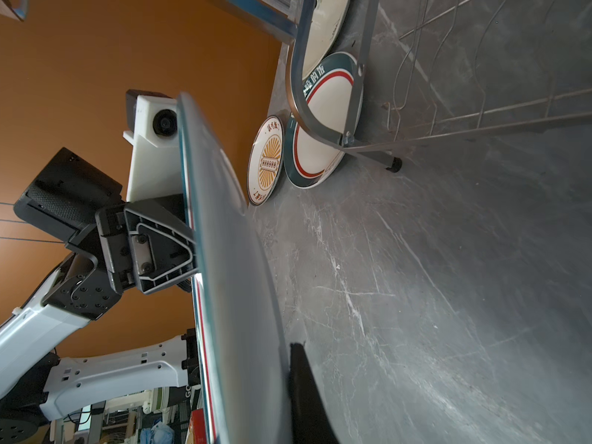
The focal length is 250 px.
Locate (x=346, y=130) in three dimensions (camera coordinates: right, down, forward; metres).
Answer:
(0.048, -0.084, 0.244)

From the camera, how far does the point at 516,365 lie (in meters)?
0.191

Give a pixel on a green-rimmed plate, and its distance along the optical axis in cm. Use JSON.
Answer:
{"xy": [313, 152], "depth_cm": 43.8}

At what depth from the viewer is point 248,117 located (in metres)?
0.697

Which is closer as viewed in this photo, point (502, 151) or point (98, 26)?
point (502, 151)

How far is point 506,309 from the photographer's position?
0.198m

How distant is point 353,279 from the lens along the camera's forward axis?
0.327 metres

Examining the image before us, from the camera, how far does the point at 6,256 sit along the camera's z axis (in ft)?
1.750

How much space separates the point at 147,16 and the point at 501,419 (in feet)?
2.726

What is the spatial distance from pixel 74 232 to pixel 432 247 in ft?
1.126

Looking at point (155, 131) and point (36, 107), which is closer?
point (155, 131)

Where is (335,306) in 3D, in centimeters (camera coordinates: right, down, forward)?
(5.2, 10.8, 35.0)

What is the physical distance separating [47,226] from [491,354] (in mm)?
390

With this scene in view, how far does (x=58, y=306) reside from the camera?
24.9 cm

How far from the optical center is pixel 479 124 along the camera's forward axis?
226 mm

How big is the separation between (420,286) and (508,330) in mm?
68

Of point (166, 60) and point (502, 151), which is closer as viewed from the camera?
point (502, 151)

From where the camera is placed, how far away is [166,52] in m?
0.573
